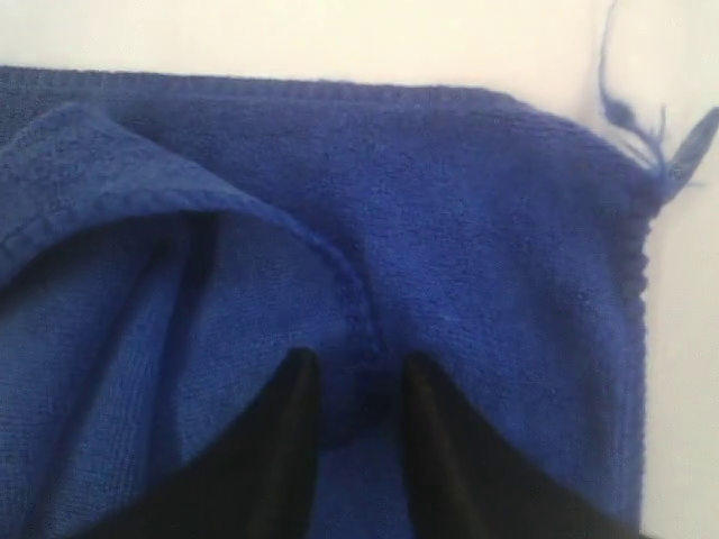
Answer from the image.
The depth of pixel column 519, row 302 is 12.1 centimetres.
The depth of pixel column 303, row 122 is 13.2 centimetres.
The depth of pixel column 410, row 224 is 12.8 centimetres.
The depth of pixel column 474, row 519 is 6.2 centimetres.
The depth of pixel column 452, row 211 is 12.8 centimetres.
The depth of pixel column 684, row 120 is 12.4 centimetres.
